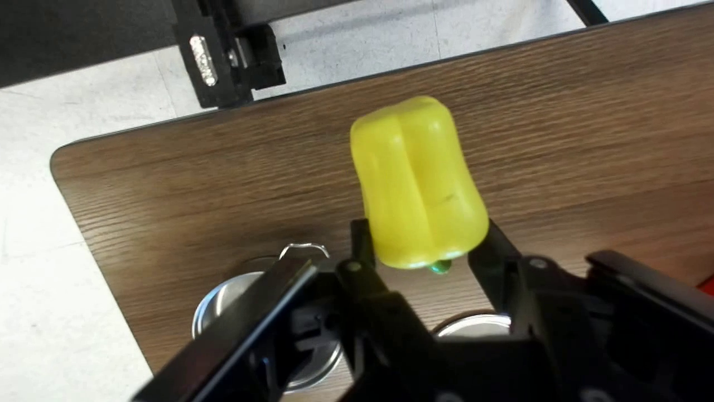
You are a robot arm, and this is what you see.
From the image, the width of the yellow pepper at (415,173) is estimated at 1.6 inches.
From one end to the other, the yellow pepper at (415,173) is roughly 2.6 inches.
Comparing how far the black bracket at (221,84) and the yellow pepper at (415,173) are from the camera, the nearer is the yellow pepper.
